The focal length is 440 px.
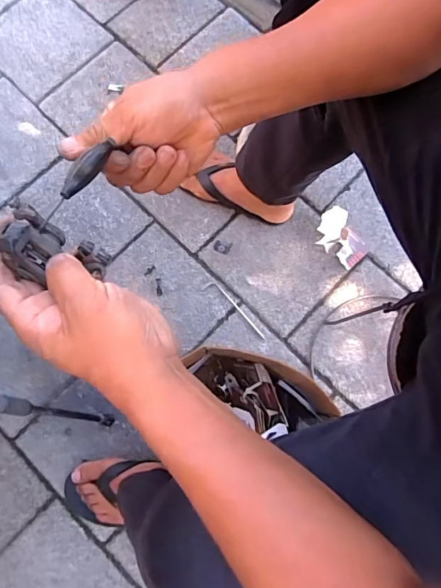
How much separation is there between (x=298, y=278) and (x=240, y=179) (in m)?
0.232

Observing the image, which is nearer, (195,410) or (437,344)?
(195,410)

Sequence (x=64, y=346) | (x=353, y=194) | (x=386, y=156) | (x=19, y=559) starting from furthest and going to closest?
(x=353, y=194), (x=19, y=559), (x=386, y=156), (x=64, y=346)

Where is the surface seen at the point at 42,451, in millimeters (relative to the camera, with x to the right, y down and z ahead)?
(-332, 292, 801)

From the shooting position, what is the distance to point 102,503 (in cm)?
75.9

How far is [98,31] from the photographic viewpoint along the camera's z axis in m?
0.999

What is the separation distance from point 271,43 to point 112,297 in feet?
0.874

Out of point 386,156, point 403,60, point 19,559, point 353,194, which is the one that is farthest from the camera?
point 353,194

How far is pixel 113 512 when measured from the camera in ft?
2.479

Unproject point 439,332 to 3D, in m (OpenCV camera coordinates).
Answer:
(0.244, 0.042, 0.516)

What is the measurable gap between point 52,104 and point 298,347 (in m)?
0.751

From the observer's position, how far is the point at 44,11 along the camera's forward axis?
0.992 metres

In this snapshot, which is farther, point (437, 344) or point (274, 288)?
point (274, 288)

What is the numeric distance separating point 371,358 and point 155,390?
0.686m

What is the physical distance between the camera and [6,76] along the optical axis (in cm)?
96.1

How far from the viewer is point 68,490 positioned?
79.3 centimetres

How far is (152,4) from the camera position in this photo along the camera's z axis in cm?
103.4

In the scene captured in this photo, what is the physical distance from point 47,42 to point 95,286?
95.0cm

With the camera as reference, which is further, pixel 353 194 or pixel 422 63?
pixel 353 194

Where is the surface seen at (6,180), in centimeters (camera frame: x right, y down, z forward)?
(-46.1, -24.3, 90.7)

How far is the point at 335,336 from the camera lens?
2.912ft

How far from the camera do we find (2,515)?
30.48 inches

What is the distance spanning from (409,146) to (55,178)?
2.348ft
